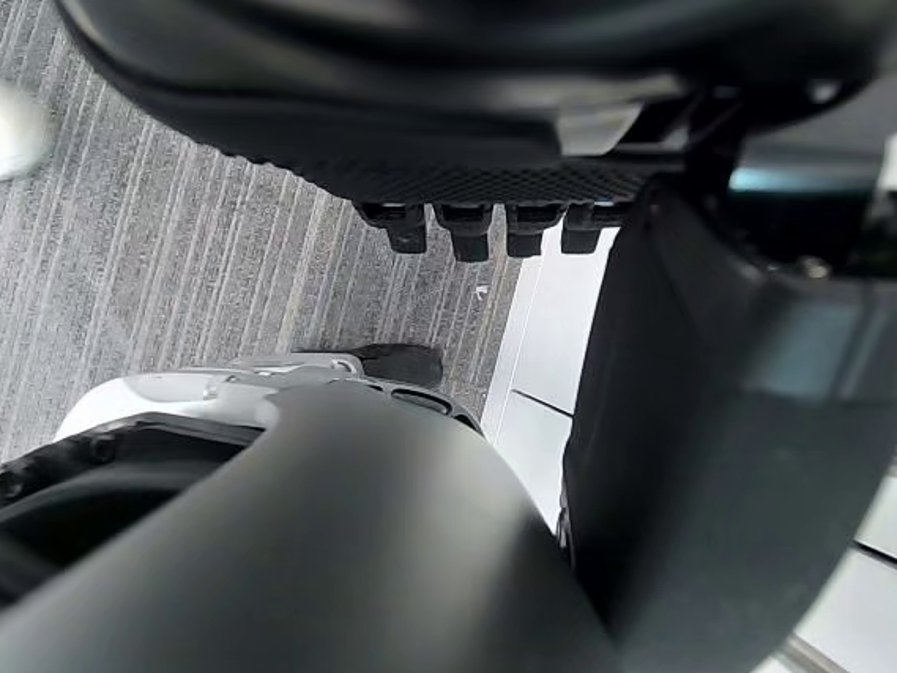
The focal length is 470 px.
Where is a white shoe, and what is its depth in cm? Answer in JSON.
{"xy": [3, 123], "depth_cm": 50.8}
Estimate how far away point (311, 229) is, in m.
0.588
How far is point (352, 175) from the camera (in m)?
0.075
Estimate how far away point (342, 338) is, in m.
0.603
